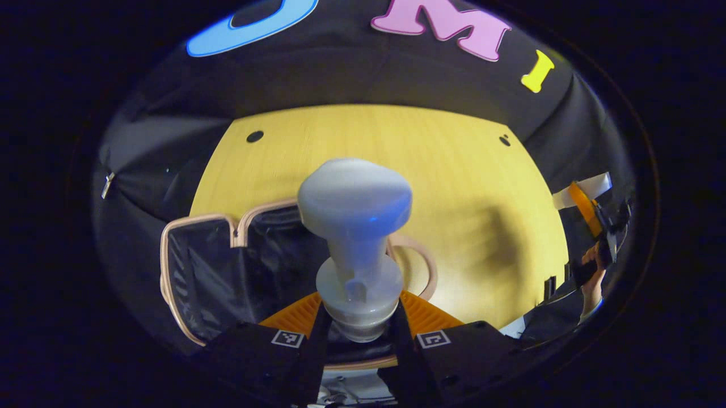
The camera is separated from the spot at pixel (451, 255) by 31.7 centimetres.
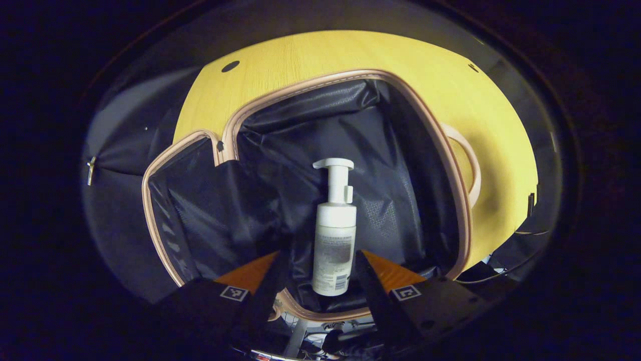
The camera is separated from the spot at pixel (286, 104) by 16.8 centimetres.
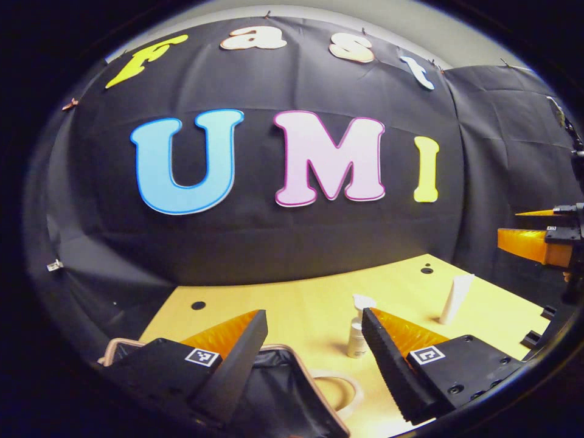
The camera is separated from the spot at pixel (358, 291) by 57.5 centimetres.
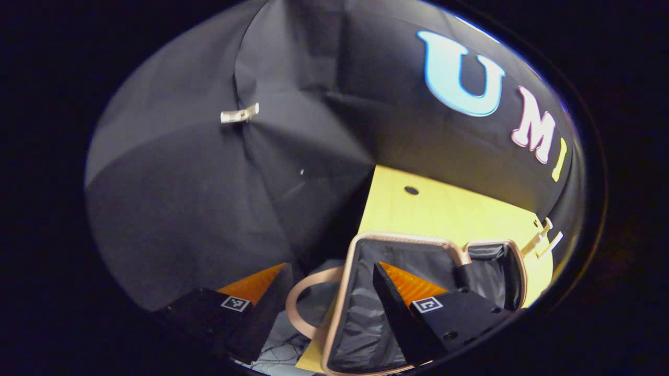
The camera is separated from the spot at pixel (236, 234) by 38.0 centimetres.
